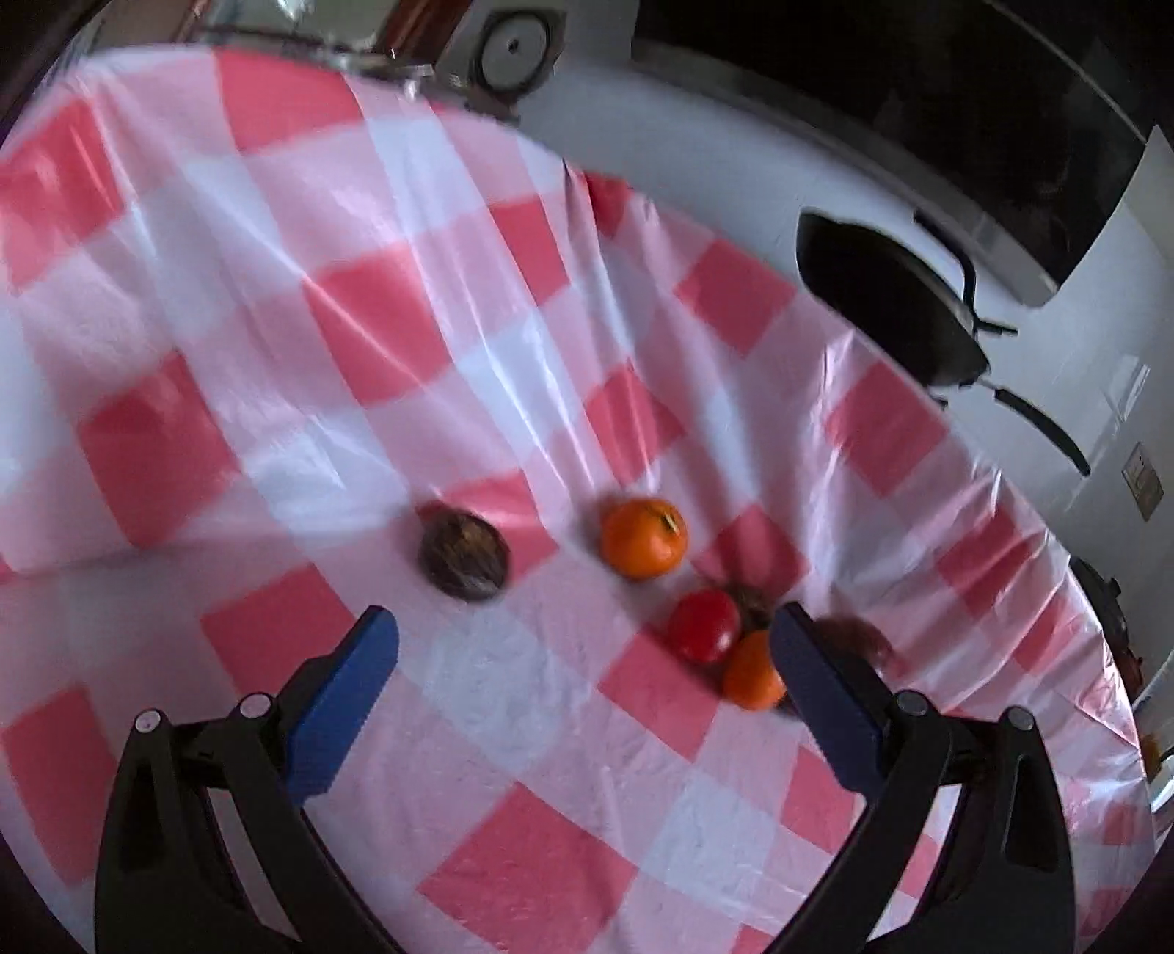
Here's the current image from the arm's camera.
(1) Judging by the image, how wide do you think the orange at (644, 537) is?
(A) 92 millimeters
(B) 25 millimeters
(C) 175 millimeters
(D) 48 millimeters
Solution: D
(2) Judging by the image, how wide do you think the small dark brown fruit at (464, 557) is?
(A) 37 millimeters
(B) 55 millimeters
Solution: A
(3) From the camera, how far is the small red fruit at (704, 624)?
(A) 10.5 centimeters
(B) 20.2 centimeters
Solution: B
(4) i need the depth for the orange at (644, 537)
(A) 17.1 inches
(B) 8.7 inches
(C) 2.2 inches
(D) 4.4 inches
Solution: B
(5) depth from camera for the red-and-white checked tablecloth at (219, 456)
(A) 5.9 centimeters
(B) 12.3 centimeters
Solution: B
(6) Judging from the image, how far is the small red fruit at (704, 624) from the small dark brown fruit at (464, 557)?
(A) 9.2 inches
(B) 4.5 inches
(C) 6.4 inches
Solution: B
